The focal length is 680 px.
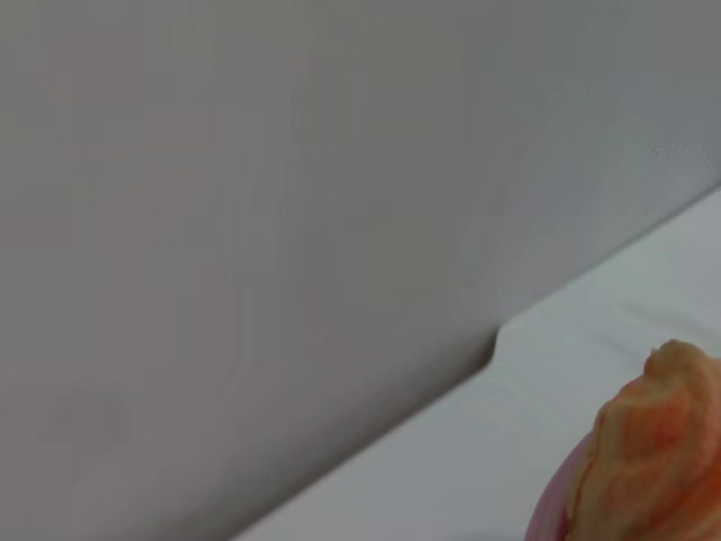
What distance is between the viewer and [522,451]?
1.336 ft

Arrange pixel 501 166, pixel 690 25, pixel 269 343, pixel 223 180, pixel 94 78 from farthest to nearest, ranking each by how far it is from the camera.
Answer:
pixel 690 25 > pixel 501 166 > pixel 269 343 > pixel 223 180 > pixel 94 78

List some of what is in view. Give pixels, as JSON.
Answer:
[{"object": "bread", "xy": [659, 452]}]

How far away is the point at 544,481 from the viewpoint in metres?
0.389

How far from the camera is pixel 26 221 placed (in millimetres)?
234

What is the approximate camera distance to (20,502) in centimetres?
28.5

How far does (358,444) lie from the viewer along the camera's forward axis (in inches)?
17.31

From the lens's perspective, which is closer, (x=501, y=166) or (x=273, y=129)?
(x=273, y=129)

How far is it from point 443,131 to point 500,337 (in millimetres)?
190

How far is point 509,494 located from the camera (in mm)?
381

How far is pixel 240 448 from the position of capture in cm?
36.5

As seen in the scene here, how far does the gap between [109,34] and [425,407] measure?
334mm

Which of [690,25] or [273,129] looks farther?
[690,25]

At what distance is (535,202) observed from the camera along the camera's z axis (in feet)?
1.516

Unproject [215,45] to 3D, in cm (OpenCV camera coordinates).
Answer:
(-5.0, -8.3, 25.0)

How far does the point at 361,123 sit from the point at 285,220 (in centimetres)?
5.7

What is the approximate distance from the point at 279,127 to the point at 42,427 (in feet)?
0.506

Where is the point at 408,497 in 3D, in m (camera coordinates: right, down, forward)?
(0.030, 0.123, 0.378)
